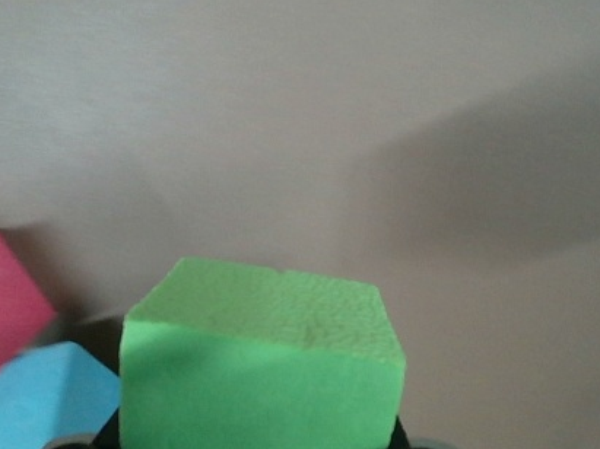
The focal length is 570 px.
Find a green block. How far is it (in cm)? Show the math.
Location: (260, 372)
Opposite edges: (121, 405), (396, 410)
Apparent size = √((396 - 121)² + (410 - 405)²) = 275 px
Actual size ≈ 5.9 cm
Distance = focal length · actual size / apparent size = 570 · 5.9 / 275 = 12.2 cm
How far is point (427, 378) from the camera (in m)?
0.319
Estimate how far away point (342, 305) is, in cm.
15.4
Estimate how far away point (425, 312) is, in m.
0.306
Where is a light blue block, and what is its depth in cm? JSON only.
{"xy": [53, 392], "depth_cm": 28.6}
